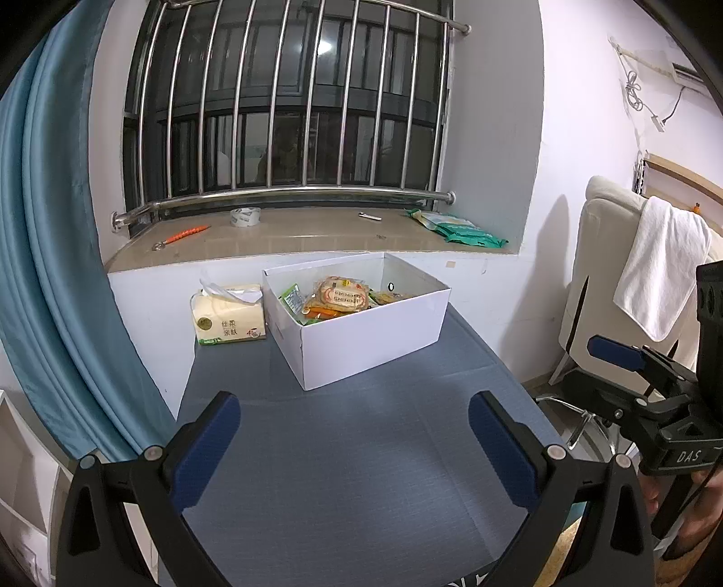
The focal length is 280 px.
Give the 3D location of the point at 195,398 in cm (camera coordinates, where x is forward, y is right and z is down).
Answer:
(36.5, -24.8, 13.1)

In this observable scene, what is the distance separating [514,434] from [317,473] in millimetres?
287

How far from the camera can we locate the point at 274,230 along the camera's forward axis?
73.7cm

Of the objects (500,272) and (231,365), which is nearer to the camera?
(231,365)

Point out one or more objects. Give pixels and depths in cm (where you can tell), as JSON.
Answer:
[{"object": "tape roll", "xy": [246, 217], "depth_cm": 75.3}, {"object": "white towel", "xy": [659, 267]}, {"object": "tissue pack", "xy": [231, 319], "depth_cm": 46.2}, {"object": "blue-grey table", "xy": [344, 452], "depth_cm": 32.5}, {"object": "blue curtain", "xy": [45, 271]}, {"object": "white cardboard box", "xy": [370, 337], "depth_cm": 42.5}]

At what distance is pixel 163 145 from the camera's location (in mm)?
686

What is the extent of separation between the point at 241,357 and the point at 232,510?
0.899 feet

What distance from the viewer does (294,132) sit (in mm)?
851

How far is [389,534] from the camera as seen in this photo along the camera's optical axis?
0.230 meters

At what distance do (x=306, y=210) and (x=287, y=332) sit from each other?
28.11 inches

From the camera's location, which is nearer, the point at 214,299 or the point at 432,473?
the point at 432,473

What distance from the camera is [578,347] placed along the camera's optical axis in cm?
75.3

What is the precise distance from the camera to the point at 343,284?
46.3cm

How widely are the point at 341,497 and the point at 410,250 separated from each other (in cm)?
56.2

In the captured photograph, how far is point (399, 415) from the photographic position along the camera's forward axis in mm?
383

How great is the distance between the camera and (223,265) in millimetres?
549

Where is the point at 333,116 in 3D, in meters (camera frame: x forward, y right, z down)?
(0.850, -0.087, -0.738)

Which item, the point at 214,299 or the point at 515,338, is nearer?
the point at 214,299
